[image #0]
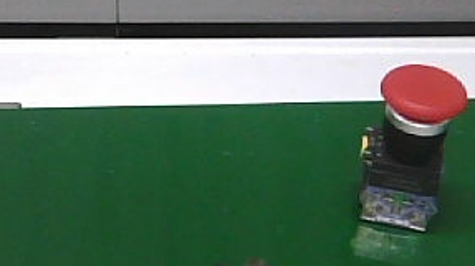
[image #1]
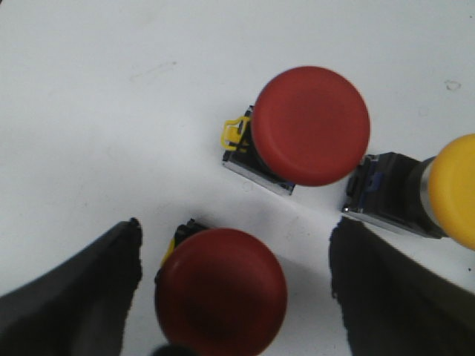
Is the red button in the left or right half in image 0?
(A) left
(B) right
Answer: B
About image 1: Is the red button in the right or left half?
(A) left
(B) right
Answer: B
